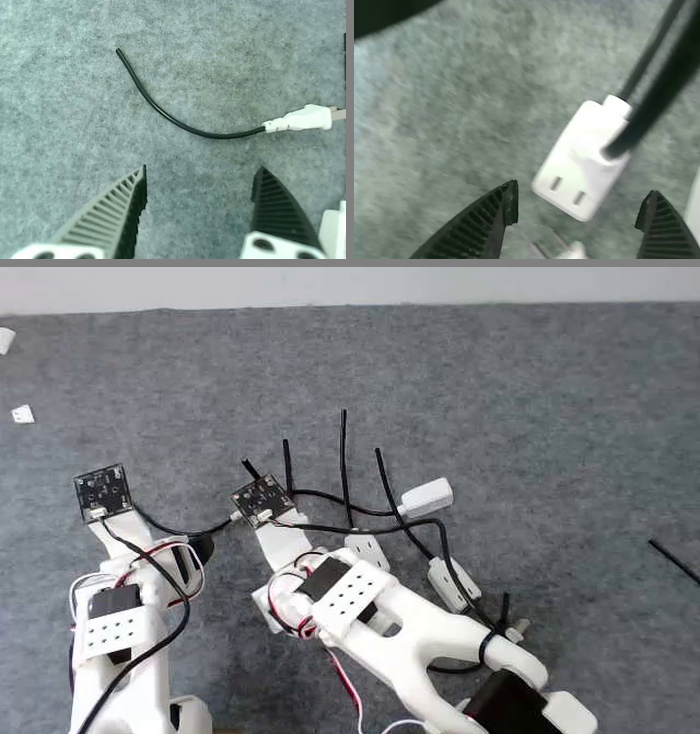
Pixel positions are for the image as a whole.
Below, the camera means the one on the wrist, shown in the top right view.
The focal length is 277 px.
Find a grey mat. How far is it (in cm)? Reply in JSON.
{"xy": [431, 110], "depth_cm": 15.2}
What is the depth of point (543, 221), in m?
0.153
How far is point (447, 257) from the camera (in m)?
0.085
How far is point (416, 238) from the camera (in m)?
0.161
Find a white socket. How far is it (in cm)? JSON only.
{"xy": [579, 171], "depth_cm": 14.4}
